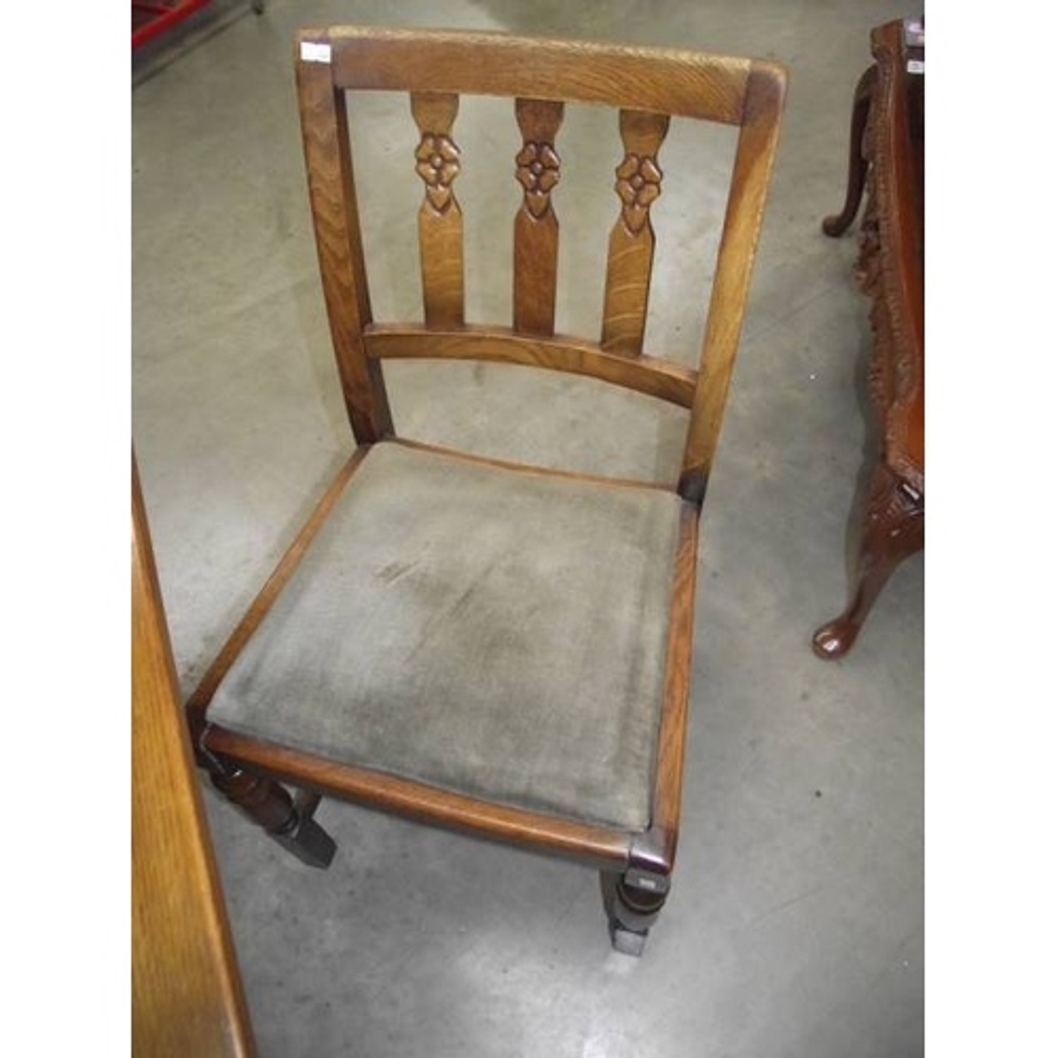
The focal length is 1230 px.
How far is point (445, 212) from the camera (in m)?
1.122
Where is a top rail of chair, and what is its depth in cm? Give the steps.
Location: (536, 68)
Edge pixels: (299, 47), (781, 81)
Apparent size = sqrt((781 - 299)^2 + (81 - 47)^2) = 483 px
Physical size: about 40.0 cm
Distance = focal length * physical size / apparent size = 1230 * 40.0 / 483 = 101.9 cm
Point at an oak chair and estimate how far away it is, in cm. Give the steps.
Location: (475, 549)
Edge pixels: (449, 822), (557, 41)
Apparent size = sqrt((557 - 449)^2 + (822 - 41)^2) = 788 px
Physical size: about 69.7 cm
Distance = focal length * physical size / apparent size = 1230 * 69.7 / 788 = 108.8 cm
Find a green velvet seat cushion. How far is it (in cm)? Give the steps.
Location: (475, 637)
Edge pixels: (254, 633), (665, 642)
Apparent size = sqrt((665 - 254)^2 + (642 - 633)^2) = 411 px
Physical size: about 36.8 cm
Distance = focal length * physical size / apparent size = 1230 * 36.8 / 411 = 110.1 cm
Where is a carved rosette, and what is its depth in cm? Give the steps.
Location: (436, 170)
Edge pixels: (434, 134), (441, 214)
Apparent size = sqrt((441 - 434)^2 + (214 - 134)^2) = 80 px
Physical size: about 7.1 cm
Distance = focal length * physical size / apparent size = 1230 * 7.1 / 80 = 109.2 cm
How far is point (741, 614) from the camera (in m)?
1.681
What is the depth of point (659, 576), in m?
1.165
